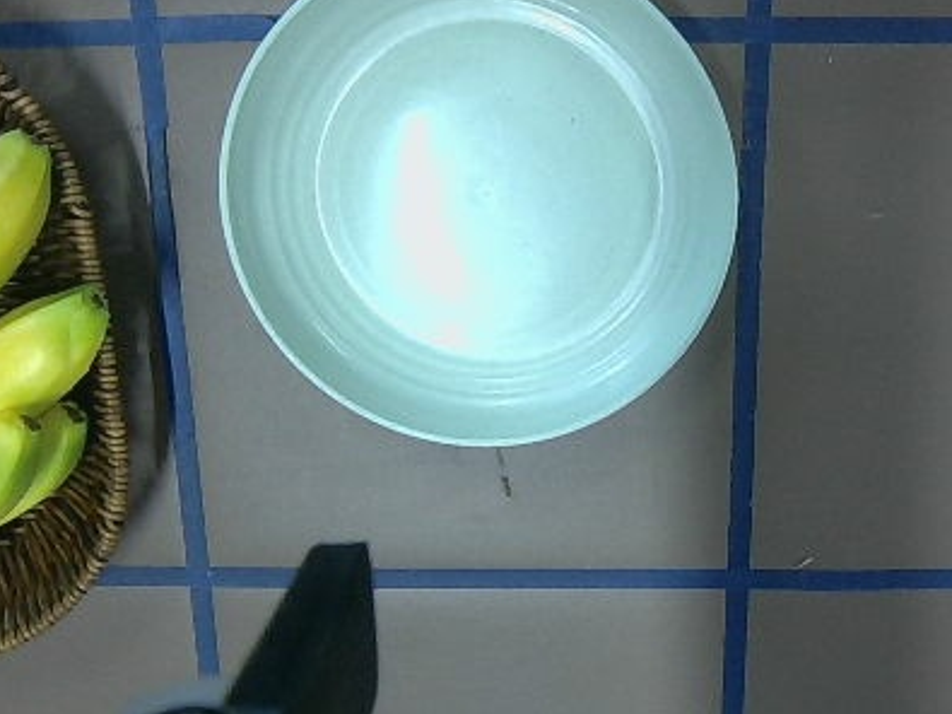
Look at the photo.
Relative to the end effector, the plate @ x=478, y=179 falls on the left.
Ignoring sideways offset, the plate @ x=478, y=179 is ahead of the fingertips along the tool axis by 30 centimetres.
